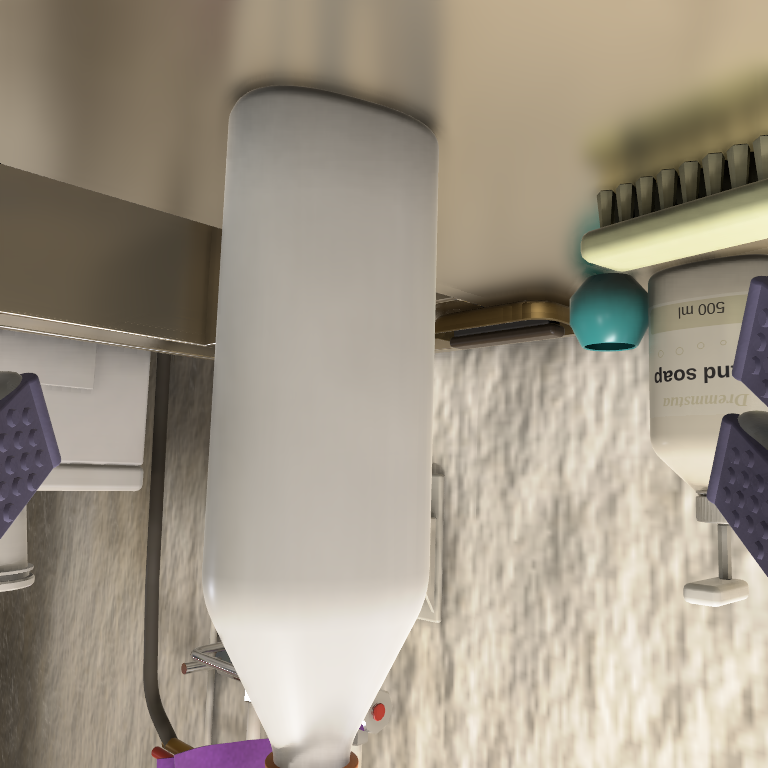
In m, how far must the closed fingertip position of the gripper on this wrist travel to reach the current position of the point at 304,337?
0.127

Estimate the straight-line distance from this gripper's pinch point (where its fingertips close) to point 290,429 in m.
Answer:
0.123

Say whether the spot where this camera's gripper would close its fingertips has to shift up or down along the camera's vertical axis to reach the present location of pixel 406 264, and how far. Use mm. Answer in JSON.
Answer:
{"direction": "up", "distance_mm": 49}

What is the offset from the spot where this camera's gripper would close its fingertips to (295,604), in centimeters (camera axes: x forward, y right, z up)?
(11.2, -3.0, -7.0)

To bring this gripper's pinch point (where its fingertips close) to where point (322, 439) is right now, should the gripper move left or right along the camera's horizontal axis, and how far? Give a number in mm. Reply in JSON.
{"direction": "left", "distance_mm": 22}

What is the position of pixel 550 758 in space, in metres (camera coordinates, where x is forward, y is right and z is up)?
(0.637, 0.146, -0.328)

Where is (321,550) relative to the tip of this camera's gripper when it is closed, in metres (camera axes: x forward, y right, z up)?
(0.117, -0.022, -0.053)

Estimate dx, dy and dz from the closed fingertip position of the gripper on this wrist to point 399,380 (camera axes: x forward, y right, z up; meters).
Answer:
(0.137, 0.005, 0.005)

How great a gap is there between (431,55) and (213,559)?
0.186m

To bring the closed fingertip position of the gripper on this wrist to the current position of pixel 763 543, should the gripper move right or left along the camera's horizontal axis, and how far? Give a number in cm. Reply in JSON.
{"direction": "right", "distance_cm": 6.2}

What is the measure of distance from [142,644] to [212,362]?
0.470 meters

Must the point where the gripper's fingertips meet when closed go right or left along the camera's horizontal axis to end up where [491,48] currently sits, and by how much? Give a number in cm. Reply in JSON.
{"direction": "right", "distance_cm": 3.5}

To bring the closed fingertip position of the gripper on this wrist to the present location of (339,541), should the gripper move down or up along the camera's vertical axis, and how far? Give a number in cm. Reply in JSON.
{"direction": "down", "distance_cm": 5.1}

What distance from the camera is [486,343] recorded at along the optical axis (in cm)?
63.3

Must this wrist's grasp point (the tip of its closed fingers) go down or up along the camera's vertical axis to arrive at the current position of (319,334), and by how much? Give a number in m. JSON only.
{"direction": "up", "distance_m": 0.021}

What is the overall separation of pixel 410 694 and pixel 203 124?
2.088 feet

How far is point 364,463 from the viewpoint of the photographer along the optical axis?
10.12 inches

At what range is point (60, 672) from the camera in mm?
1368

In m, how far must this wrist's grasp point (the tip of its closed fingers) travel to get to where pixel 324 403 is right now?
0.124

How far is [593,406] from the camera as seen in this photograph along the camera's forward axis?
2.112 feet
